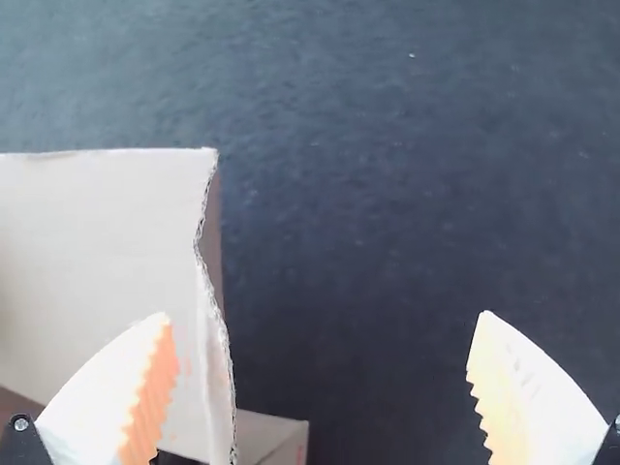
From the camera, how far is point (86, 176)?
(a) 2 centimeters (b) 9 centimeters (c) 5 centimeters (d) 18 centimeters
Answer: d
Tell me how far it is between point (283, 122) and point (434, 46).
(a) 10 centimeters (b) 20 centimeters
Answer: a
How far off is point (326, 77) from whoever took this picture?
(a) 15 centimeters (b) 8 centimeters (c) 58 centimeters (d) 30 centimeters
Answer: d
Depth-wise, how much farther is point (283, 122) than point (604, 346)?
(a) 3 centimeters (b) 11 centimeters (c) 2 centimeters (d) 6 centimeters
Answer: d
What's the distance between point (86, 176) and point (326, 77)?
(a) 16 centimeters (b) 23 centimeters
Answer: a
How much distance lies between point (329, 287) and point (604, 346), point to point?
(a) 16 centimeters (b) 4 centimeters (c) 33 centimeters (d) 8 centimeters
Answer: a
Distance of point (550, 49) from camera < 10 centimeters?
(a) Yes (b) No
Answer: b
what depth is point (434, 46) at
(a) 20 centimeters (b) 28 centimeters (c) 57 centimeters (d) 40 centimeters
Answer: b
